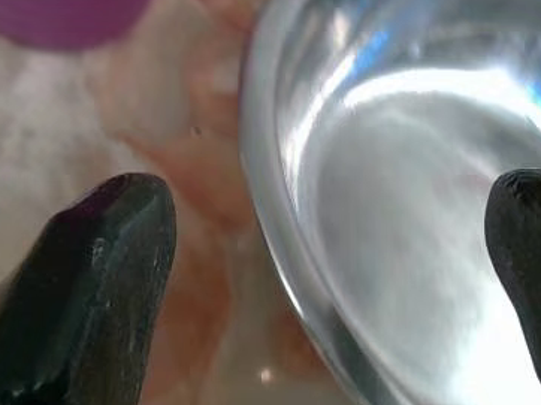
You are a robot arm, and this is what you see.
Estimate, in the real 3D scene, the distance from the surface at (253, 198) to the surface at (532, 115). Reply in plain English.
The estimated distance from the surface at (532, 115) to the surface at (253, 198) is 13.1 cm.
What's the depth to the surface at (348, 271)? Reply in plain English.
Along the camera's viewing axis, the surface at (348, 271) is 16.5 cm out.
what depth is the big steel bowl at pixel (405, 196) at
Reply in plain English.
Relative to the camera, the big steel bowl at pixel (405, 196) sits at a depth of 18.4 cm.
What distance is the surface at (492, 229) from the camera at? Reply in plain English.
The surface at (492, 229) lies at roughly 10.5 cm from the camera.
Measure how far the big steel bowl at pixel (405, 196) and the surface at (368, 320) are from each other. Reply in plain English.
The direct distance between the big steel bowl at pixel (405, 196) and the surface at (368, 320) works out to 4.3 cm.
State how much farther from the camera the surface at (484, 21) is than the surface at (209, 302). Reply in plain English.
Subtracting the depth of the surface at (209, 302) from that of the surface at (484, 21) gives 3.9 cm.
Depth estimate for the surface at (368, 320), please. Reply in plain English.
The depth at the surface at (368, 320) is 16.1 cm.
